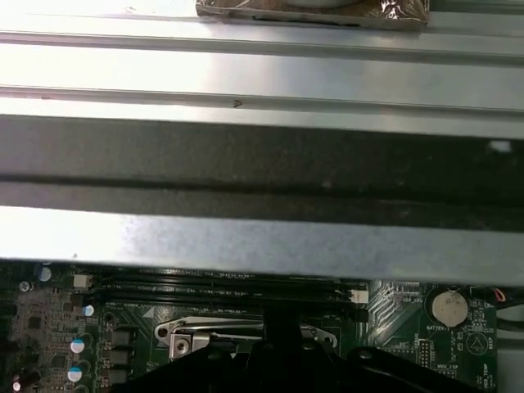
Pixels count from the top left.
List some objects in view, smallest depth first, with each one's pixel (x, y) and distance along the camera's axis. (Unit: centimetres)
1. aluminum extrusion bar: [246, 246], 4.1 cm
2. green computer motherboard: [81, 329], 18.4 cm
3. aluminum extrusion bar: [463, 74], 22.4 cm

